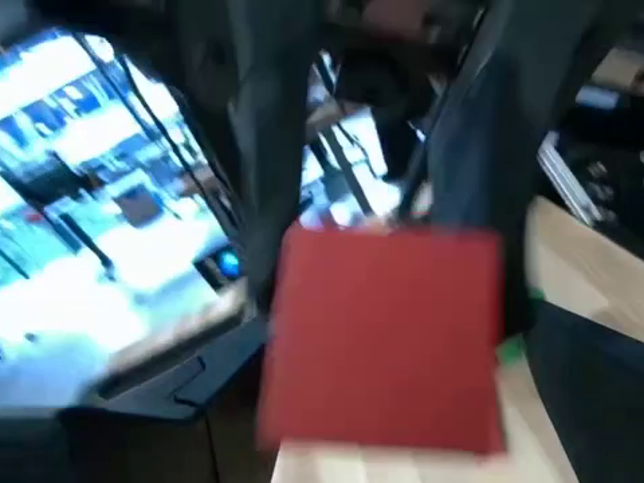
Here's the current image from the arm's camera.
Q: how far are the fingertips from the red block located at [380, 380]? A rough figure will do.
52 mm
